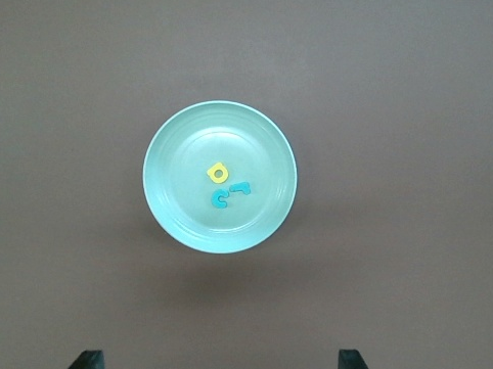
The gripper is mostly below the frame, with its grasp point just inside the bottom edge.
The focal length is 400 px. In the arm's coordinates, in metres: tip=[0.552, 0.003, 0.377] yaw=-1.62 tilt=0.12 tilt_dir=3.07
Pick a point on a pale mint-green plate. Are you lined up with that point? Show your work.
Pale mint-green plate: at (163, 200)
Going straight down, the gripper lands at: (240, 196)
Offset right in the picture ≈ -0.103 m
Offset up in the picture ≈ -0.003 m
Picture right, in the arm's axes = (cos(yaw), sin(yaw)) = (cos(-1.62), sin(-1.62)) = (-0.049, -0.999)
Picture up, in the arm's axes = (-sin(yaw), cos(yaw)) = (0.999, -0.049)
Move = offset right · picture right + offset up · picture up = -0.103 · (-0.049, -0.999) + (-0.003) · (0.999, -0.049) = (0.002, 0.103) m
Goal = tip + move = (0.552, 0.003) + (0.002, 0.103) = (0.554, 0.106) m
Length of the move = √(0.002² + 0.103²) = 0.103 m
Lined up (within 0.02 m)? 0.103 ≥ 0.02, so no
